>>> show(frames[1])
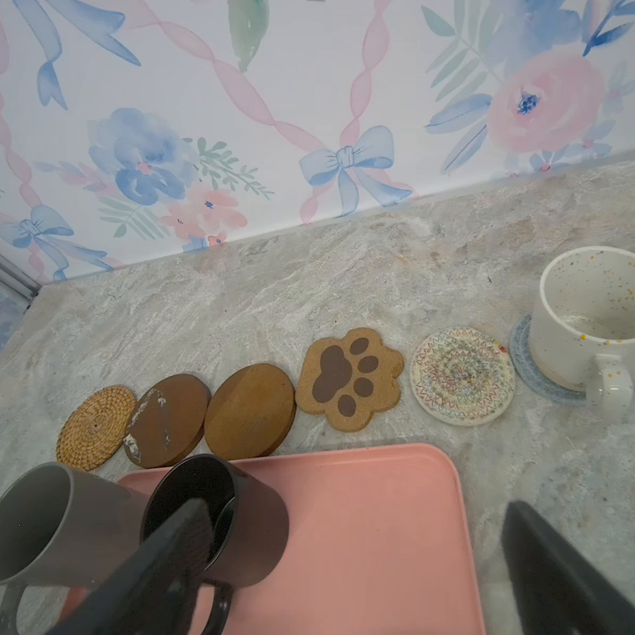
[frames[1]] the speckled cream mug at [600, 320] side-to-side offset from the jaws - right: 0.243m
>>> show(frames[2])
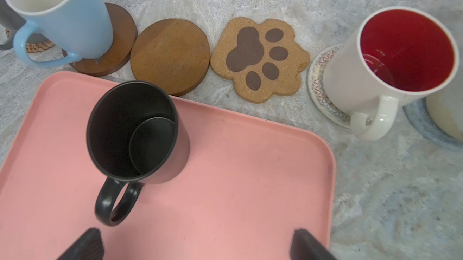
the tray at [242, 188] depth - 0.268m
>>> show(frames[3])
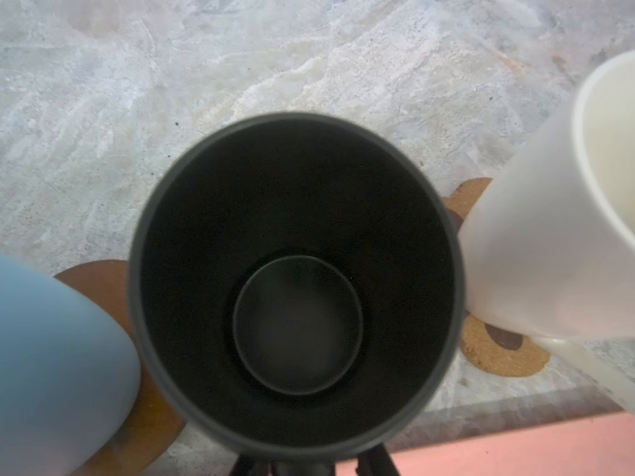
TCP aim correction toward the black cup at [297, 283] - left: 0.003m; up: 0.022m
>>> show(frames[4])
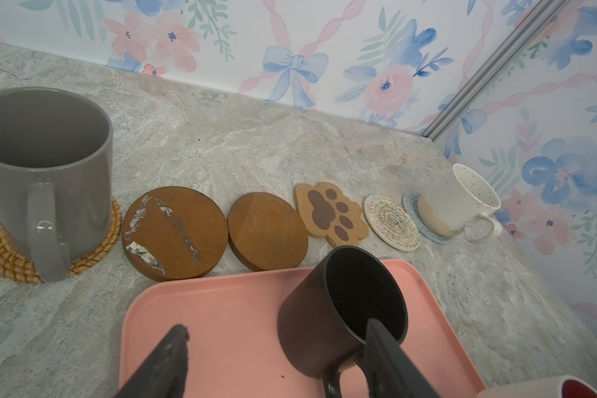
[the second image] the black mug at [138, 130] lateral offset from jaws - left: 0.067m
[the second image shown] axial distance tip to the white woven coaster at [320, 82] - 0.212m
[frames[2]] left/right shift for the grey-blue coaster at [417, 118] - right: 0.258m
